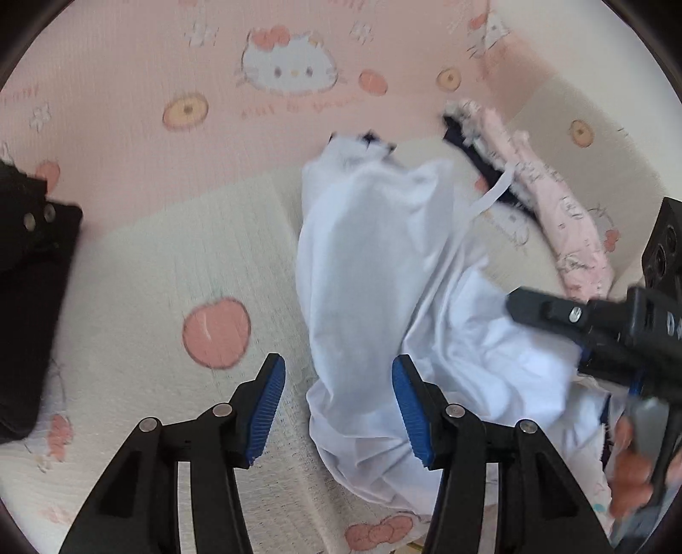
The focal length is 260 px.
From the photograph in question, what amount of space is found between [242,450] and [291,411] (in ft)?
0.412

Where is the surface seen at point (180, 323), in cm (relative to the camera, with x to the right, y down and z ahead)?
(-13.2, 3.0, 19.4)

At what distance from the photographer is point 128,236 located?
223 millimetres

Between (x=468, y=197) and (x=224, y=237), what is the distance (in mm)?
313

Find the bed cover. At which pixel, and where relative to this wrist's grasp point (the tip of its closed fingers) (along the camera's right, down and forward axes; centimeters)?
(162, 264), offset (-16.8, -5.7, 8.5)

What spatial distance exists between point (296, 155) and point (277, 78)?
0.185 meters

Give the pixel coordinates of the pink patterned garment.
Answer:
[567,239]

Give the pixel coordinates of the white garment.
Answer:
(375, 273)

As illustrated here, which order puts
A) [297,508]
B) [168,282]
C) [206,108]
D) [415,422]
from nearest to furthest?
[415,422] → [297,508] → [168,282] → [206,108]

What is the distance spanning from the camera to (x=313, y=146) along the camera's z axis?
0.318 meters

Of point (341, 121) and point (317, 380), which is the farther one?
point (341, 121)

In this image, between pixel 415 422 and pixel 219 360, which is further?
pixel 219 360

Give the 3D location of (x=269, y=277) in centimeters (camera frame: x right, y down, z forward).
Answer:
(-5.8, -0.9, 22.5)

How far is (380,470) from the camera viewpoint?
0.155 meters

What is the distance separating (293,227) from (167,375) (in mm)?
180

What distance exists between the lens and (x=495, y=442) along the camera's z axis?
58 millimetres

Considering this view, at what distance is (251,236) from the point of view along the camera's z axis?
0.790 feet

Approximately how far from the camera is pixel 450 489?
43mm

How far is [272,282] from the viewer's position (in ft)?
0.731

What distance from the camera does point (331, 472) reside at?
155 millimetres
